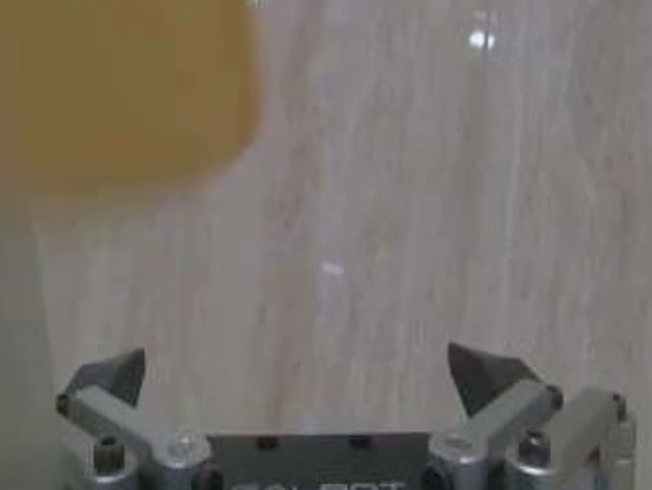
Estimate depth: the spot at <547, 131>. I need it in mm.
Around 490 mm.
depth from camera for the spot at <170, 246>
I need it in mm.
Estimated at 459 mm.
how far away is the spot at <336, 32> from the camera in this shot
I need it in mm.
477 mm or so.
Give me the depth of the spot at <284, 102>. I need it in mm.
I'd say 472 mm.
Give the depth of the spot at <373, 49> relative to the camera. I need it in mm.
About 480 mm.
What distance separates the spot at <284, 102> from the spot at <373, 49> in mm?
About 76 mm apart.
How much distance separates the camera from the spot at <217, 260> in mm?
About 465 mm from the camera.
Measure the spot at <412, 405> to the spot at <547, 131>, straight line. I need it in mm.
Best guess: 186 mm.
